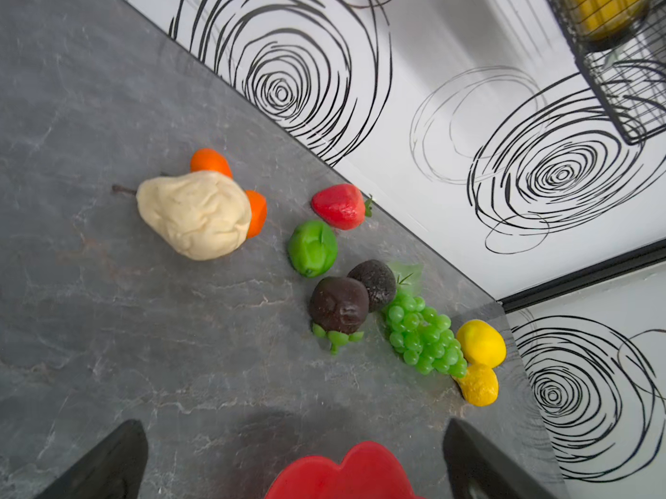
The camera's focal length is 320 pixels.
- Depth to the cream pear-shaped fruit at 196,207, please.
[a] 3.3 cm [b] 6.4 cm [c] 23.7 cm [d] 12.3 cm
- [c]
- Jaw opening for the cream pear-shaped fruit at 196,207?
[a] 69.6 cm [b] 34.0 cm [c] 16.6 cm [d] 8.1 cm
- [d]
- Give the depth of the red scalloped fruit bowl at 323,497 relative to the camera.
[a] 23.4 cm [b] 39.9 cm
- [a]
